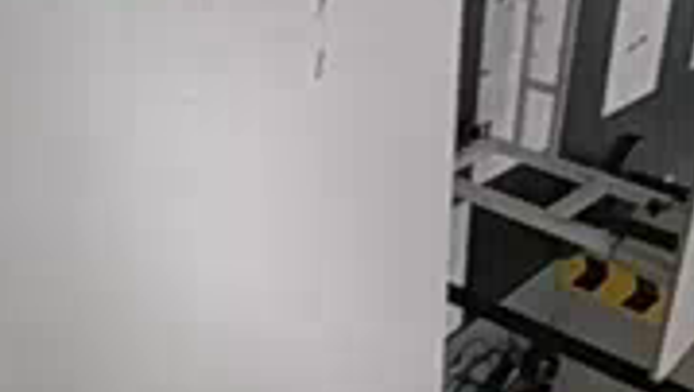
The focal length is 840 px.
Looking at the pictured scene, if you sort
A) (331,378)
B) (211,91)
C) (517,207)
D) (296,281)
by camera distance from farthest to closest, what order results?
(517,207) > (331,378) > (296,281) > (211,91)

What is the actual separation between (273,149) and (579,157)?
2.210 m

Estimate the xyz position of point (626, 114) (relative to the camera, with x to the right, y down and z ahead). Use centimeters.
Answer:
(94.4, -28.0, 275.0)

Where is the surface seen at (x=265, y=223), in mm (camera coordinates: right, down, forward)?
(-46, 17, 524)

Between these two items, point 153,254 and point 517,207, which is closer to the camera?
point 153,254

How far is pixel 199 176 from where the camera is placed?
477mm

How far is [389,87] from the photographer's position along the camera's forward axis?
0.568m

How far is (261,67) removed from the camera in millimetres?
483

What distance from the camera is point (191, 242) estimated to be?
1.596 feet

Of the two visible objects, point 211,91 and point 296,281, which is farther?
point 296,281

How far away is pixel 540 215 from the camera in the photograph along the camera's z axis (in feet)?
5.463

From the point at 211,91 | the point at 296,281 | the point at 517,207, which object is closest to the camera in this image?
the point at 211,91

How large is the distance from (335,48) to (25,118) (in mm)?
188

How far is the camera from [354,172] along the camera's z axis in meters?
0.570

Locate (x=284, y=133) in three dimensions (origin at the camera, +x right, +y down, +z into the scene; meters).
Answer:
(-0.033, -0.036, 0.513)

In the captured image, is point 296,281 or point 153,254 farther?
point 296,281

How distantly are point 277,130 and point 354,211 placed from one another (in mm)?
101

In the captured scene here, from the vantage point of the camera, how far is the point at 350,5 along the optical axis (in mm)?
517

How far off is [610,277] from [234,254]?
7.658ft

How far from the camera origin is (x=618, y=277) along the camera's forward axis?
263.2cm

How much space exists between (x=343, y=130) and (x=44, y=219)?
7.61 inches

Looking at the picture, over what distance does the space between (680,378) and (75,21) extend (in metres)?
2.546

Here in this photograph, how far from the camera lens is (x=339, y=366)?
62.9cm
